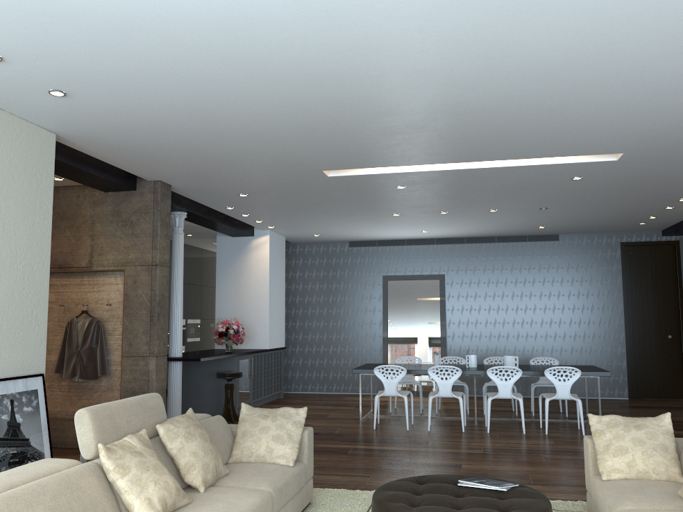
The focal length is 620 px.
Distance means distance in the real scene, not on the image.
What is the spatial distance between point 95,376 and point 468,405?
6.00 m

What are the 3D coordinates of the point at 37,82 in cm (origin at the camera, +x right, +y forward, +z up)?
(-204, 414, 116)

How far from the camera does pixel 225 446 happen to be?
441cm

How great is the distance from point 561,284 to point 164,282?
748 cm

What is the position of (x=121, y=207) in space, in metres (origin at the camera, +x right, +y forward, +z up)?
(-2.52, 7.04, 0.55)

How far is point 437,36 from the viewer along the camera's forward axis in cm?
350

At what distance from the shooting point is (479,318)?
38.1ft

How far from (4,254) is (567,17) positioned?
4166 mm

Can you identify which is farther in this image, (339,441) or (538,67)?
(339,441)

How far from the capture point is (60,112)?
4722 millimetres

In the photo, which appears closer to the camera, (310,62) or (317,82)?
(310,62)

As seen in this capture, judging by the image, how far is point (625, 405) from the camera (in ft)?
33.2

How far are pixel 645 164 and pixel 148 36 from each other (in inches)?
203

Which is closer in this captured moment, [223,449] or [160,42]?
[160,42]

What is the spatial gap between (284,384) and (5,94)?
8.84m

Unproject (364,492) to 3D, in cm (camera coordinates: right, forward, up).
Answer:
(19, 496, -190)

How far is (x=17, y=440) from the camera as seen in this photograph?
4.57 meters

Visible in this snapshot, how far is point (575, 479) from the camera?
5396 mm

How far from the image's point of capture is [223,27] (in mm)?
3375

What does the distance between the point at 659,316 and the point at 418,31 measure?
9.55 m

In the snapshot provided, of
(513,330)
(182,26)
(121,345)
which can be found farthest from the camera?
(513,330)

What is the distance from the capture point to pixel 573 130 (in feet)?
17.2

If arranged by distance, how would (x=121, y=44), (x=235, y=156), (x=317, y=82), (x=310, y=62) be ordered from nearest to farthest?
(x=121, y=44) → (x=310, y=62) → (x=317, y=82) → (x=235, y=156)
